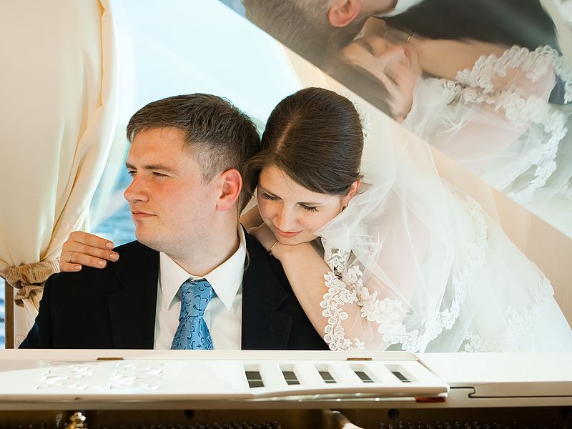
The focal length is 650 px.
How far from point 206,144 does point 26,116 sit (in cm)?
66

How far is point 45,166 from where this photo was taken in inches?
93.4

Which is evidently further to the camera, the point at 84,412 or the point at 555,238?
the point at 555,238

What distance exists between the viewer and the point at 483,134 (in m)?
2.50

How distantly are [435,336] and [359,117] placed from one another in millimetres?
868

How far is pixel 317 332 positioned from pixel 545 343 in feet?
3.02

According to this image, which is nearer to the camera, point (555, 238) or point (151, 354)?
point (151, 354)

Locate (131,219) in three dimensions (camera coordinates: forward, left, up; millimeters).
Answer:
(2374, 561, -17)

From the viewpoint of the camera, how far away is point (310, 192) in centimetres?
238

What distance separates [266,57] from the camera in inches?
95.2

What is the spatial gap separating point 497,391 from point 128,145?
1582 millimetres

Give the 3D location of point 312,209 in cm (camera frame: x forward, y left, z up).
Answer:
(239, -10, 2)

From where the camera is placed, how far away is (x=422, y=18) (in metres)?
2.48

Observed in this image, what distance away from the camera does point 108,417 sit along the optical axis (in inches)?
51.9

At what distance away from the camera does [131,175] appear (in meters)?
2.36

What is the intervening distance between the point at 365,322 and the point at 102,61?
1351 mm

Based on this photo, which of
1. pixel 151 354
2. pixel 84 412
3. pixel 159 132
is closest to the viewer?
pixel 84 412

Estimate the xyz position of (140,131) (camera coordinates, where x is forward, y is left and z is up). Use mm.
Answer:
(2353, 526, 301)

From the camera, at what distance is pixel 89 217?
2388mm

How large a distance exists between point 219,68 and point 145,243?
0.70 meters

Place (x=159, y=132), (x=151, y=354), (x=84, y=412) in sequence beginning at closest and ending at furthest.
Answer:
(x=84, y=412) < (x=151, y=354) < (x=159, y=132)

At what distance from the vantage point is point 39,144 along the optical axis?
2.36 meters
